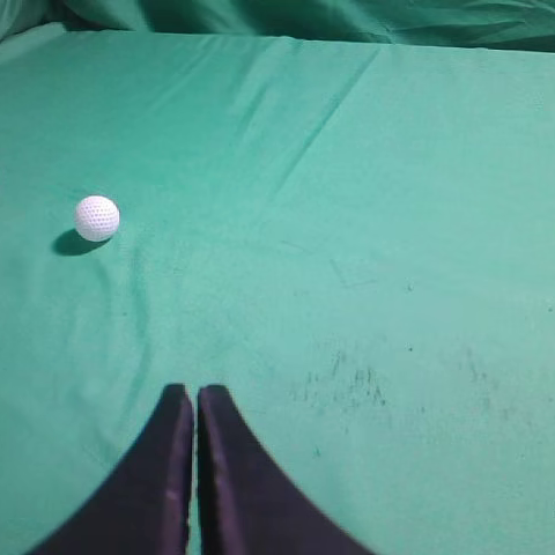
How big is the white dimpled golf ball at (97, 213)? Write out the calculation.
True size ≈ 4.0 cm
Endpoints: (97, 195), (97, 241)
Apparent size = 241 − 195 = 46 px
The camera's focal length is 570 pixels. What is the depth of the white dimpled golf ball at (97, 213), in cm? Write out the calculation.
Distance from the camera = focal length × true size / apparent size = 570 × 4.0 / 46 = 49.6 cm
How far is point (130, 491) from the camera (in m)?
0.076
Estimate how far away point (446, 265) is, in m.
0.415
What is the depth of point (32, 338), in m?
0.448
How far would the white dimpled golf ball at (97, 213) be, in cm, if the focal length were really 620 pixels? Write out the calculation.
Distance from the camera = focal length × true size / apparent size = 620 × 4.0 / 46 = 53.9 cm
